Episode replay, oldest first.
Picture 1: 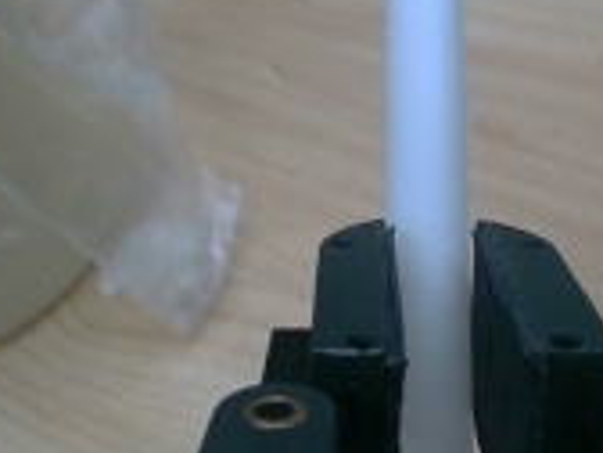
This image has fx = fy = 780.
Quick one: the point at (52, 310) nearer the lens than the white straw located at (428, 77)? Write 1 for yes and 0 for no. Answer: 0
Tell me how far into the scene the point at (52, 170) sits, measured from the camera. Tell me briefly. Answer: The camera depth at the point at (52, 170) is 0.215 m.
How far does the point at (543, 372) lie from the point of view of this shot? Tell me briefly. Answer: The depth of the point at (543, 372) is 0.072 m.
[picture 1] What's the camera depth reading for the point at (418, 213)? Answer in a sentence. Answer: From the look of it, the point at (418, 213) is 0.095 m from the camera.
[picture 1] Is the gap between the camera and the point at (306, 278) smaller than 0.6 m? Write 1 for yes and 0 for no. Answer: 1
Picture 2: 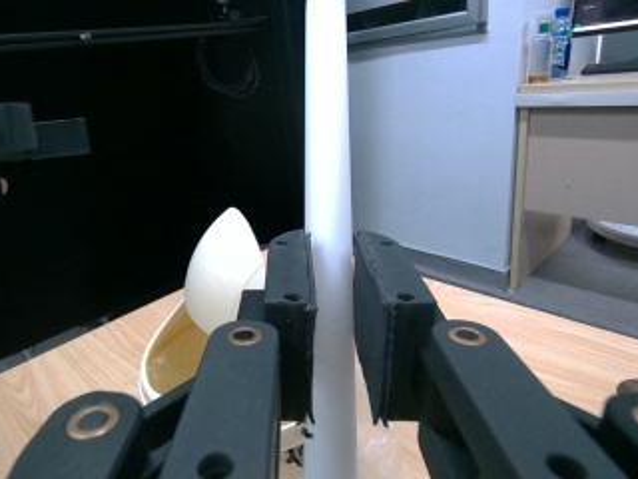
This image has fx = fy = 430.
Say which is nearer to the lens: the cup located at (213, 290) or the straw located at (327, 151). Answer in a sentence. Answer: From the camera's viewpoint, the closer of the cup located at (213, 290) and the straw located at (327, 151) is the straw.
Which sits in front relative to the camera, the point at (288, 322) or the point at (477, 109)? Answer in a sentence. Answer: Between the point at (288, 322) and the point at (477, 109), the lens is nearest to the point at (288, 322).
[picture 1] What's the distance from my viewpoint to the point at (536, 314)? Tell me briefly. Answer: The point at (536, 314) sits 0.079 m from the camera.
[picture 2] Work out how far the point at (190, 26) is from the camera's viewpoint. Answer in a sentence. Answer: From the look of it, the point at (190, 26) is 1.403 m from the camera.
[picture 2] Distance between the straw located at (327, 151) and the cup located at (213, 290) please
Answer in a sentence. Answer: The cup located at (213, 290) lies at a distance from the straw located at (327, 151) of about 0.141 m.
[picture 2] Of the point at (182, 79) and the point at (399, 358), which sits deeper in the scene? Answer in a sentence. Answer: Of the two, the point at (182, 79) and the point at (399, 358), the farther is the point at (182, 79).
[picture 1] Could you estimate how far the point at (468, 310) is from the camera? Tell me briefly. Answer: The point at (468, 310) is at a depth of 0.099 m.
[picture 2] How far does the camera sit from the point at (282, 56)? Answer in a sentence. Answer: The distance between the lens and the point at (282, 56) is 1.682 m.
